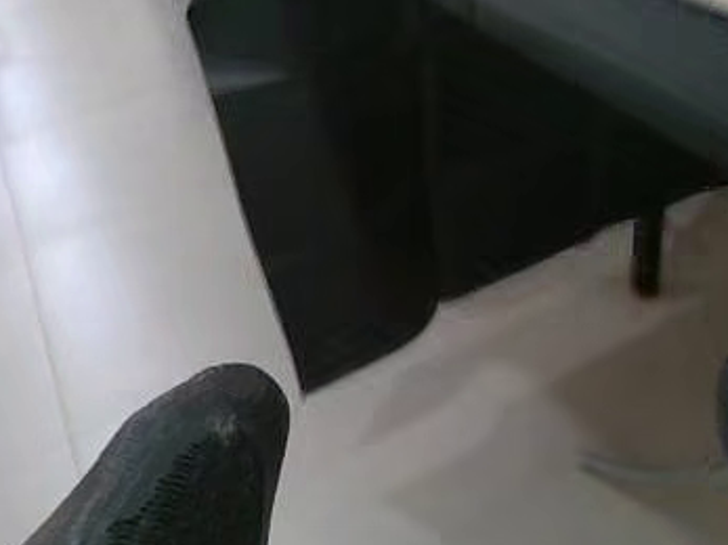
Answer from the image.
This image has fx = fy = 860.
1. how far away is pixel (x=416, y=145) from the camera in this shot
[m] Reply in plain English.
0.842 m from the camera.
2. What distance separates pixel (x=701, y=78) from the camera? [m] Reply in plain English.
0.301 m.
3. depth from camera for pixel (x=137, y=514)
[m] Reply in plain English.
Depth: 0.071 m.
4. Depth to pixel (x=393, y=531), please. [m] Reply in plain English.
Looks like 0.975 m.
